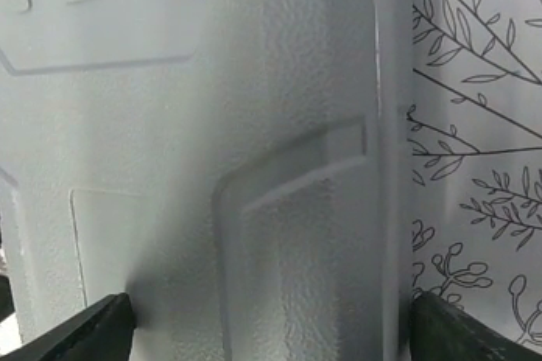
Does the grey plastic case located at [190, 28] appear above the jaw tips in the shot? Yes.
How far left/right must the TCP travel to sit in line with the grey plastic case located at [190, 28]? For the grey plastic case located at [190, 28]: 1.5 centimeters left.
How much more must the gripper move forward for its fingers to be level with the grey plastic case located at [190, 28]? 2.2 centimeters forward.
